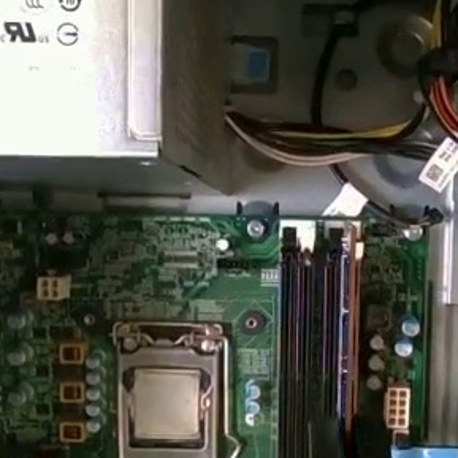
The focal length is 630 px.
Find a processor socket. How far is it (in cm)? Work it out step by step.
Pixel: (173, 365)
Endpoints: (119, 394), (224, 394)
Size in the image = 224 - 119 = 105 px
Real size ≈ 4.8 cm
Depth = focal length × real size / size in the image = 630 × 4.8 / 105 = 28.8 cm
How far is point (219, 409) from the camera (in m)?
0.290
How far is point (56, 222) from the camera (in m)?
0.288
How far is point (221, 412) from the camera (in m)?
0.290
